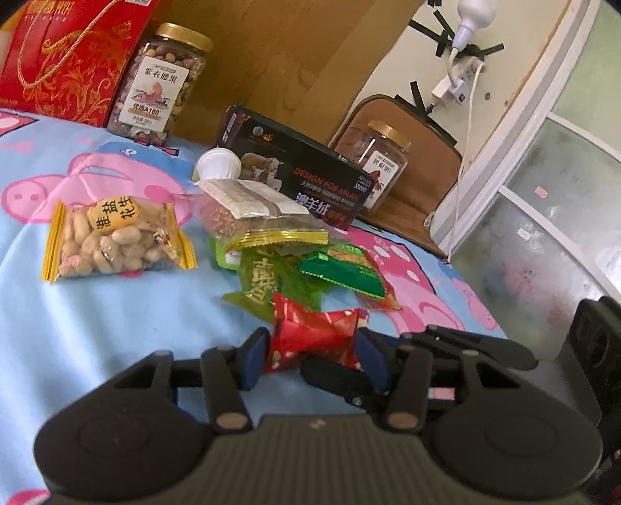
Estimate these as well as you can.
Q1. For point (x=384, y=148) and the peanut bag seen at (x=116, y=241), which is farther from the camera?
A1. point (x=384, y=148)

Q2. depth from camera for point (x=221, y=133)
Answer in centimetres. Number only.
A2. 30.1

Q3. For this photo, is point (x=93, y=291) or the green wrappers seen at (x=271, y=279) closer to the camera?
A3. point (x=93, y=291)

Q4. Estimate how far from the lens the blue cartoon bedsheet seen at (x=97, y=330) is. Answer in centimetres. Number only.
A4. 10.1

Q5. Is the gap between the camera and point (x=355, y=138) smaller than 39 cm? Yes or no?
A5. No.

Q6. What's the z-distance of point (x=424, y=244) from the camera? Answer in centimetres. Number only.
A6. 58.8

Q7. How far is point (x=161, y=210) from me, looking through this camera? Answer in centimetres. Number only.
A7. 16.2

